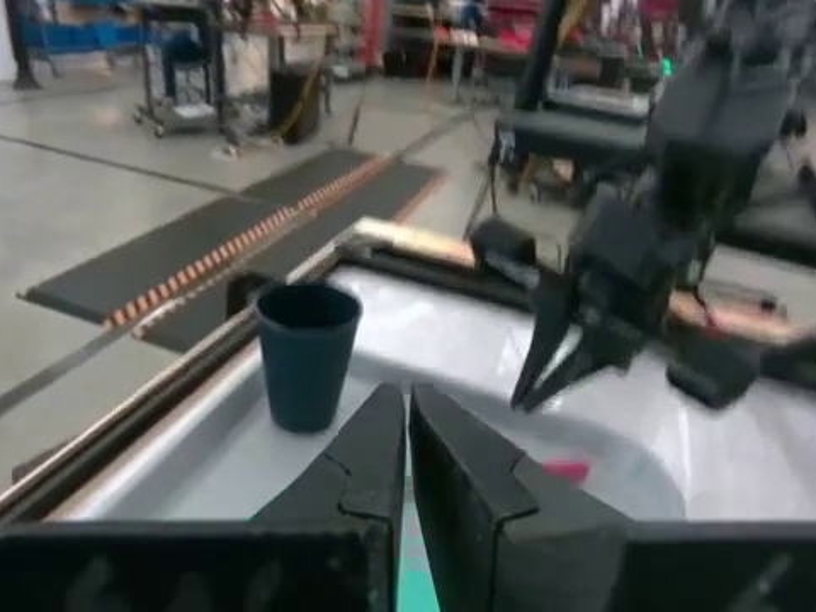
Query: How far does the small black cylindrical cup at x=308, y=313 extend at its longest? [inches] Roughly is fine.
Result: 5 inches
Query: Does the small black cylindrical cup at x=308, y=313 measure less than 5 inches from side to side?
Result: Yes
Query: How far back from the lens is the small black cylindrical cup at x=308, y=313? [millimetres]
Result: 458 millimetres
